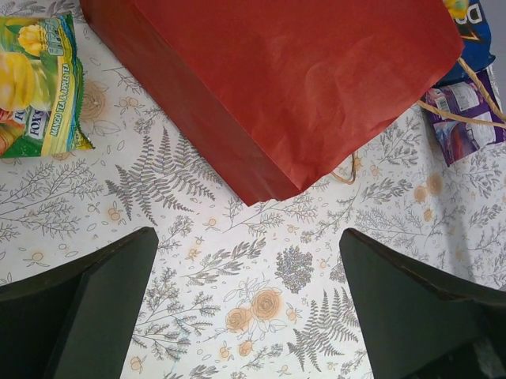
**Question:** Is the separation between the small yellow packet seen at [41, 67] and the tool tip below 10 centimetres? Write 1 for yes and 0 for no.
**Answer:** 0

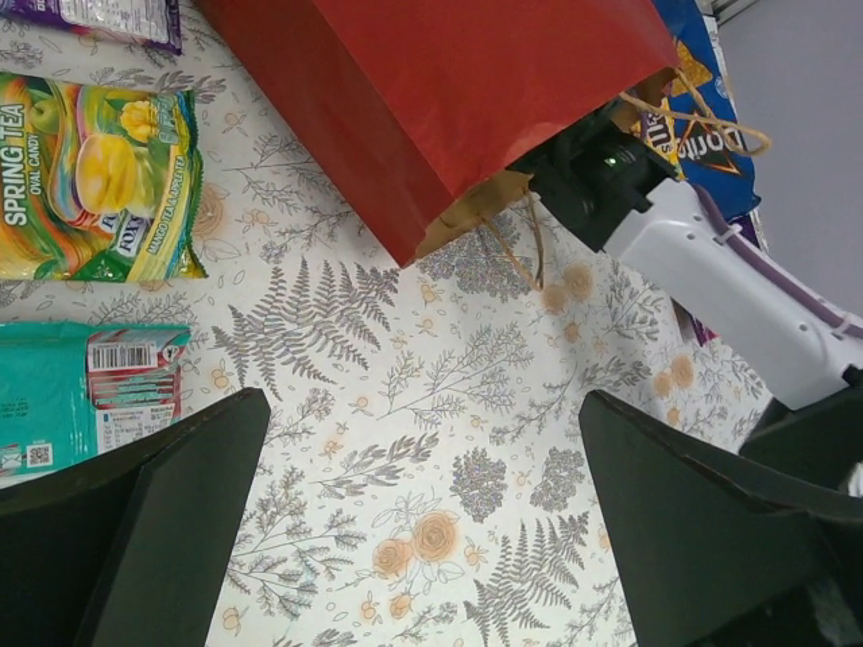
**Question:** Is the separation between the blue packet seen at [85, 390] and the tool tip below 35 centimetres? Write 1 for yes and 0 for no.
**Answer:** 1

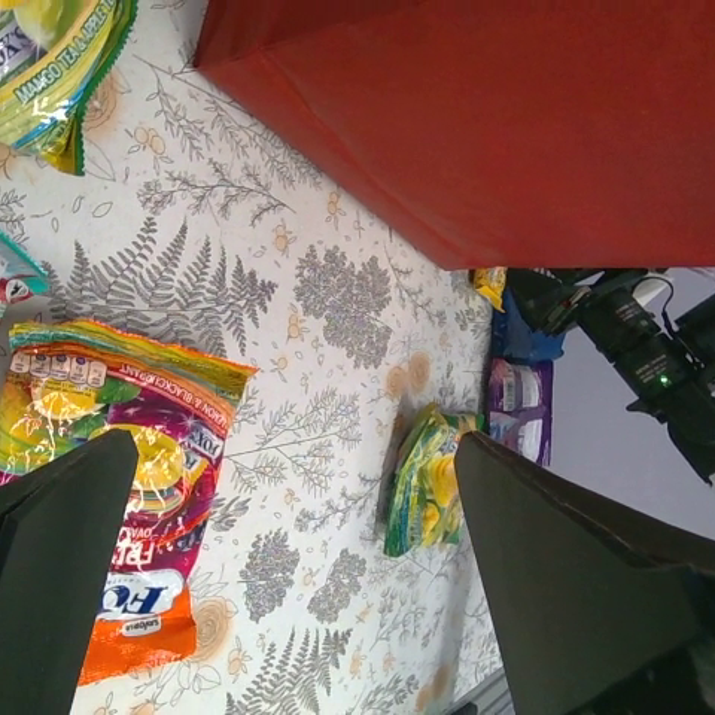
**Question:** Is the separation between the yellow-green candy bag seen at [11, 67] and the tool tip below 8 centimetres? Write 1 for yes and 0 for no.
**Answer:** 0

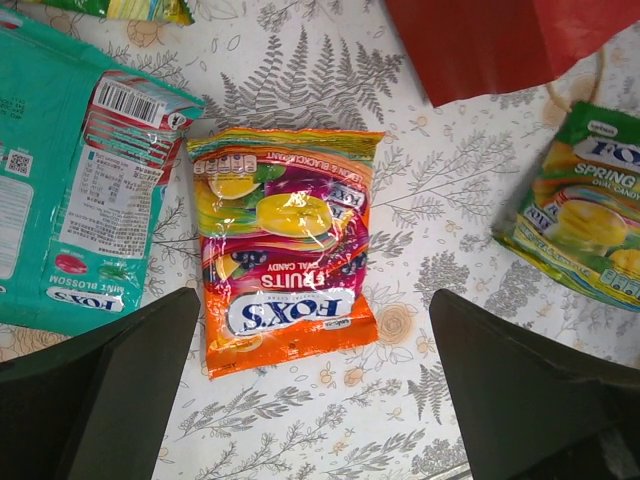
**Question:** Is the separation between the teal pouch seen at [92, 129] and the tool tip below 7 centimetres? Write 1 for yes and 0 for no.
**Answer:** 0

